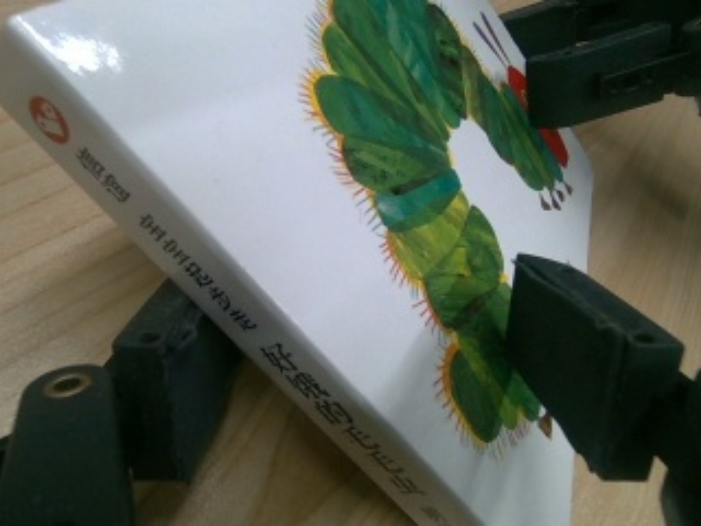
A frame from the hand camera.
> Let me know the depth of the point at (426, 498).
81 mm
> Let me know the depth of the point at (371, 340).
76 mm
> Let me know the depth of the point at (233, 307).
68 mm
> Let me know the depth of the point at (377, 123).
95 mm
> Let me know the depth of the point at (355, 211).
82 mm
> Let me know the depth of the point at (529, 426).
99 mm
